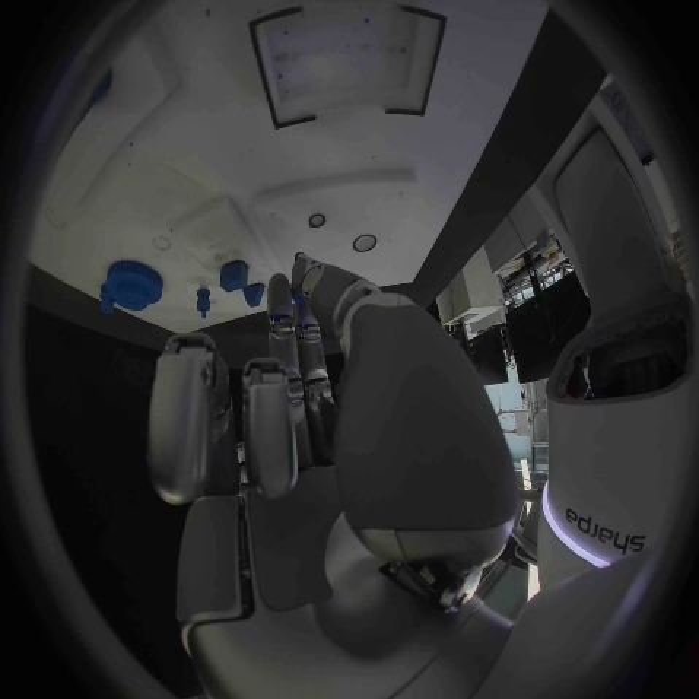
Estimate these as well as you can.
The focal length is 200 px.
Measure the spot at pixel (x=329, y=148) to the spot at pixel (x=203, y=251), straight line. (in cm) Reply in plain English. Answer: roughly 11.7 cm
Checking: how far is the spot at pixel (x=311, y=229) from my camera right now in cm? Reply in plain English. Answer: About 14.0 cm from the camera.
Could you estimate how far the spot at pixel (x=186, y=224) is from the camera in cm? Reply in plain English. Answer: Depth: 10.0 cm.
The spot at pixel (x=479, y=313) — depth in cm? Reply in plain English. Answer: Roughly 144.9 cm from the viewpoint.
